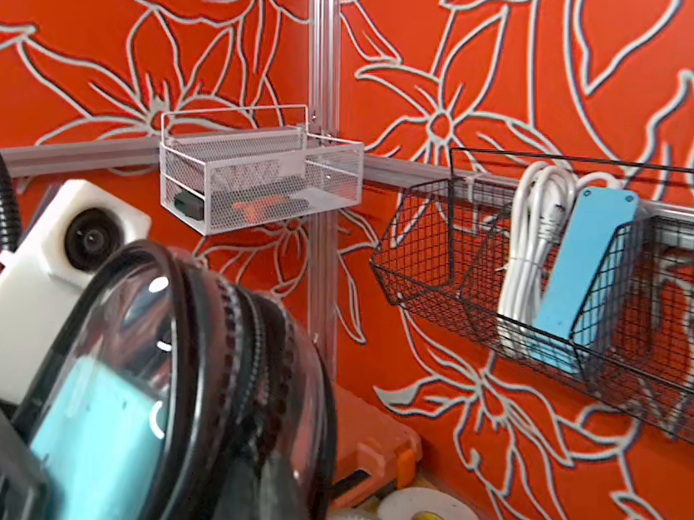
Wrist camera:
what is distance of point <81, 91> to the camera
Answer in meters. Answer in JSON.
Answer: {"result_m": 0.65}
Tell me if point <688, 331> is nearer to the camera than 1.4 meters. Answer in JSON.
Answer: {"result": true}
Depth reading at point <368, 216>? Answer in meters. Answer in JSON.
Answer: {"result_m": 0.89}
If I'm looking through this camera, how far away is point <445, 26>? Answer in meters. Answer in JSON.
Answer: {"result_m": 0.71}
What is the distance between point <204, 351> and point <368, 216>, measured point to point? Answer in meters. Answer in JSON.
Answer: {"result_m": 0.79}
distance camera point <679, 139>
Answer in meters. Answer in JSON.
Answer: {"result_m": 0.56}
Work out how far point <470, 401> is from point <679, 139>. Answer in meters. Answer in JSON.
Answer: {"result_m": 0.41}
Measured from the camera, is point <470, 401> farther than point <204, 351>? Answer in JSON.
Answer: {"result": true}
